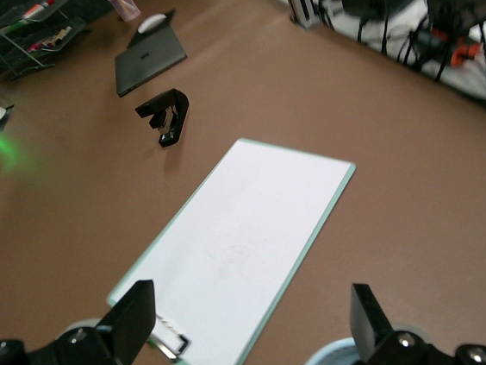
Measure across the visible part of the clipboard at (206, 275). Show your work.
Actual size ≈ 30.5 cm
Endpoints: (162, 351), (282, 147)
Size in pixels = √((282 − 162)² + (351 − 147)²) = 237 px
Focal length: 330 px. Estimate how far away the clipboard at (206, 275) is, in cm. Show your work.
Distance = focal length × actual size ÷ size in pixels = 330 × 30.5 ÷ 237 = 42.5 cm
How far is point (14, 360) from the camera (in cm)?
9.5
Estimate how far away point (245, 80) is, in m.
0.70
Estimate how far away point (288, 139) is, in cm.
52.4
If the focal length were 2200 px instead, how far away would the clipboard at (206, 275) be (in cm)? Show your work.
Distance = focal length × actual size ÷ size in pixels = 2200 × 30.5 ÷ 237 = 283.1 cm
